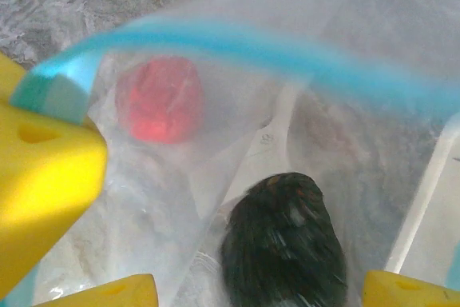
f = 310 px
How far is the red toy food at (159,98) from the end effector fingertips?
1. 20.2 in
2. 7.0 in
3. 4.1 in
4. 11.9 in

2. 7.0 in

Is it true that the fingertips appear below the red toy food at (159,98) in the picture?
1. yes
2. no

1. yes

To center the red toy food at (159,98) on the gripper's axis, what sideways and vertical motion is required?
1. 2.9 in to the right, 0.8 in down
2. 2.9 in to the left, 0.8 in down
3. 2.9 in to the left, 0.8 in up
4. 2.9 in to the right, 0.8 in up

3. 2.9 in to the left, 0.8 in up

